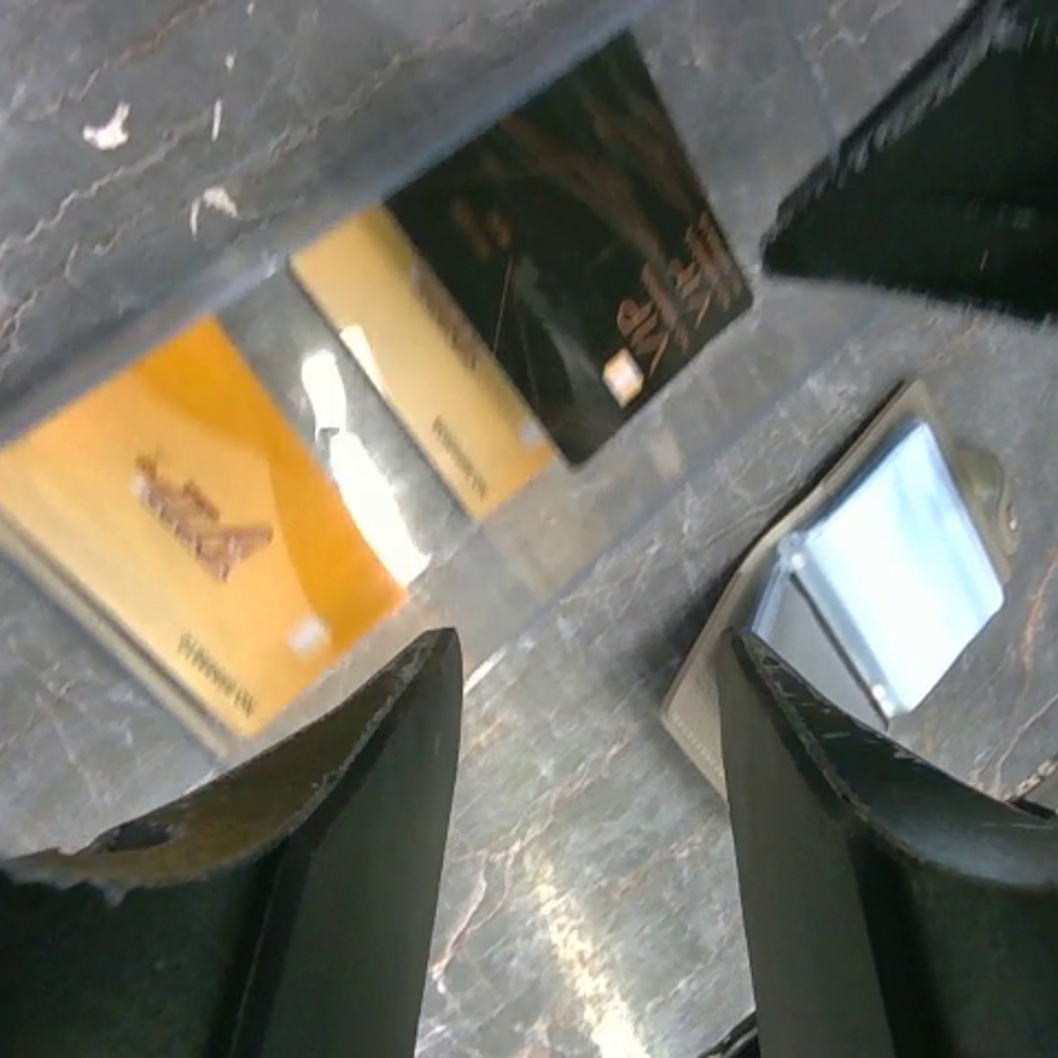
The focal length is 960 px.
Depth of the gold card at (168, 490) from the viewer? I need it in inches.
approximately 8.3 in
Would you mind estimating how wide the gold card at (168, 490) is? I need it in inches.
approximately 2.3 in
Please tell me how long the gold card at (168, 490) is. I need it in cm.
approximately 8.4 cm
